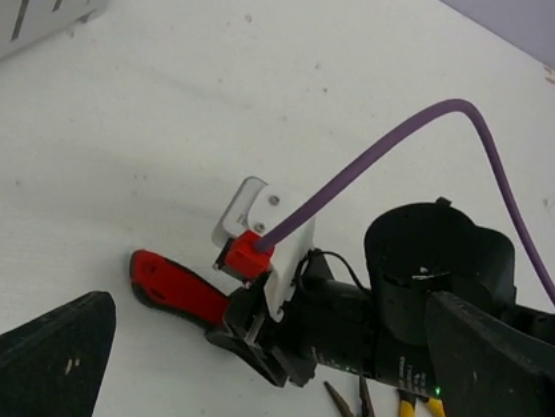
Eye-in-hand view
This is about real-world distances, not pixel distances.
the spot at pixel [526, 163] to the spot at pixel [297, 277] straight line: 585 mm
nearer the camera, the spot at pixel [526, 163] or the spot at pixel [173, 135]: The spot at pixel [173, 135]
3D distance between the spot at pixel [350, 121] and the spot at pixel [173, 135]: 215 mm
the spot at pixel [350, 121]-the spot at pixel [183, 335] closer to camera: The spot at pixel [183, 335]
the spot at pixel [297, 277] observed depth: 326 mm
